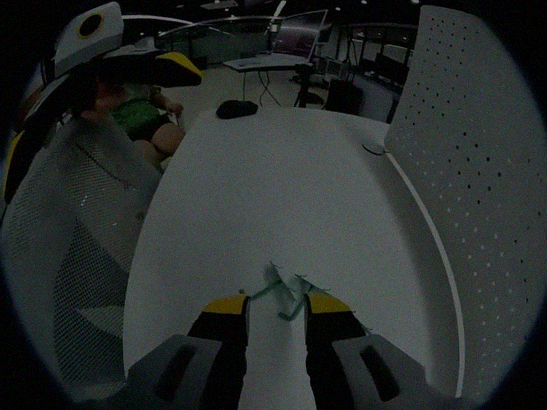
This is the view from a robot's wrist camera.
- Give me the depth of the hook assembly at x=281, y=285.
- 0.161 m
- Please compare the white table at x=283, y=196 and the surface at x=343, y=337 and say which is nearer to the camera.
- the surface at x=343, y=337
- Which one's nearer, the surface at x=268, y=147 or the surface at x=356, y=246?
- the surface at x=356, y=246
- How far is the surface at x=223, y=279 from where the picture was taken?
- 0.161 m
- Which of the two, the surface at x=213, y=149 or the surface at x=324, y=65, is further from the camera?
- the surface at x=324, y=65
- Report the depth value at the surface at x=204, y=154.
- 0.279 m
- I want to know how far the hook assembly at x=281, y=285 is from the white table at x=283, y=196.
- 0.112 m
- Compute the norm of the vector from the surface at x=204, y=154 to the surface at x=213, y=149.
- 0.018 m
